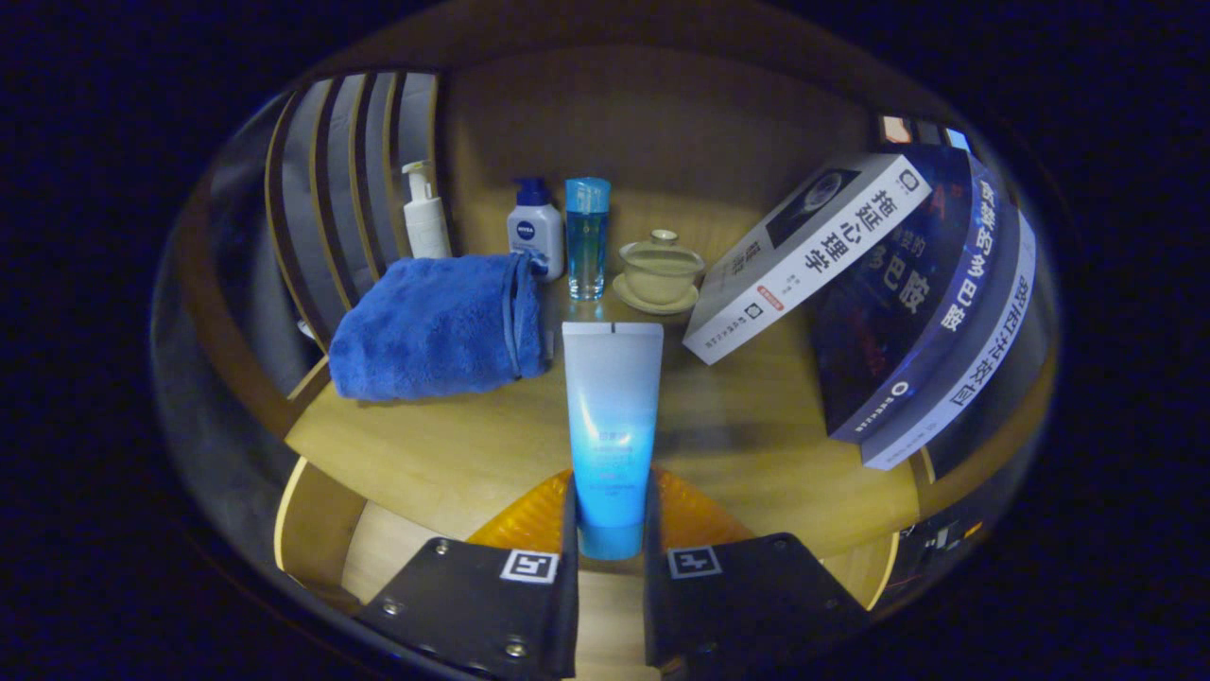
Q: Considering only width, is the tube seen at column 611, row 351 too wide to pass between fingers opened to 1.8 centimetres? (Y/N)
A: Y
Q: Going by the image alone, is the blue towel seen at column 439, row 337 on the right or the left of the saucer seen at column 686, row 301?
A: left
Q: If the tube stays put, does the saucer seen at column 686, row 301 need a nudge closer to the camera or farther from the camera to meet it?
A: closer
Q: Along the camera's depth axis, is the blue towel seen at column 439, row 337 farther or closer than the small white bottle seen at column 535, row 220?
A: closer
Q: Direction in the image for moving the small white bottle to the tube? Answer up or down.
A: down
